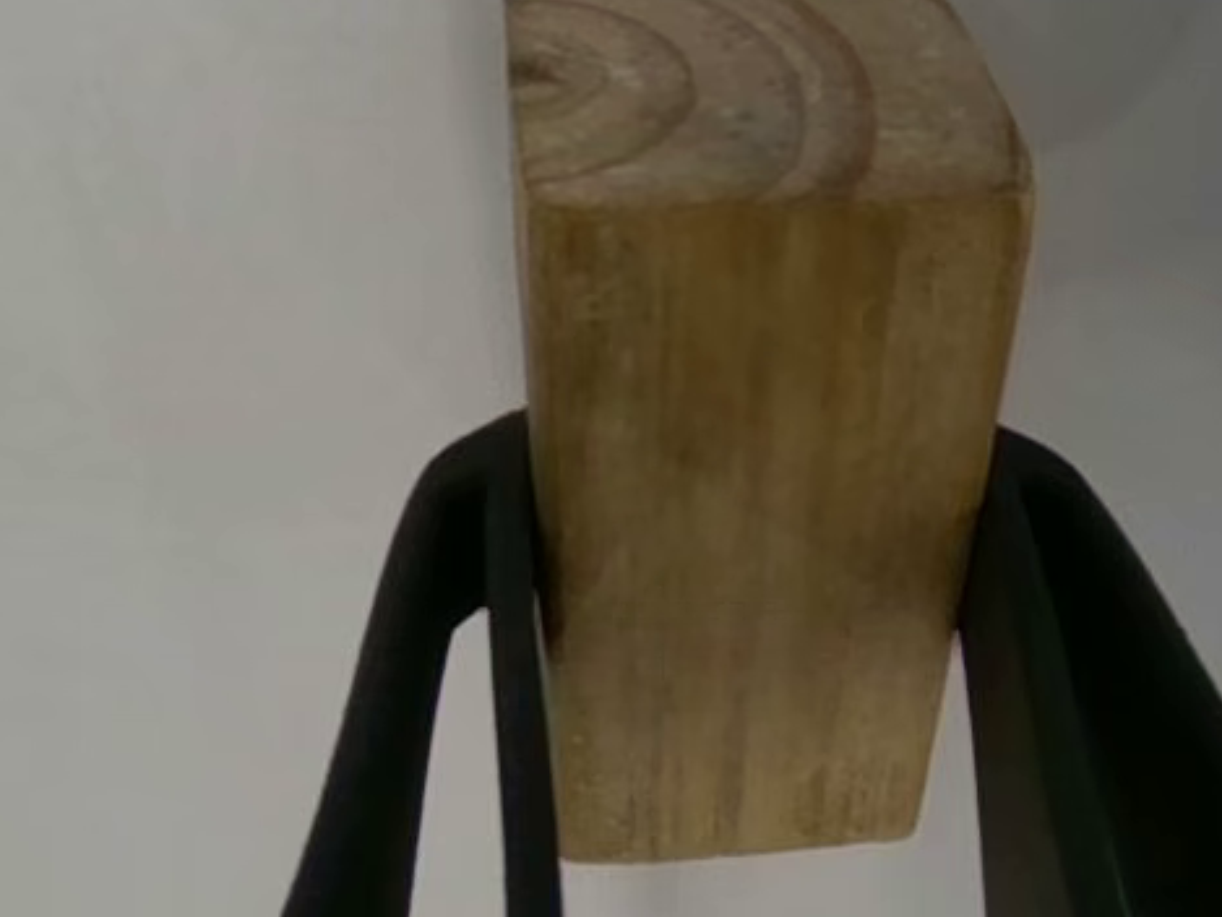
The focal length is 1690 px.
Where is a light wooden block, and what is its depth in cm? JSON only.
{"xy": [759, 371], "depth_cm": 10.0}
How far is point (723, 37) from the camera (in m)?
0.106
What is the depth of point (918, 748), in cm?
12.1
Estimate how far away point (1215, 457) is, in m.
0.144
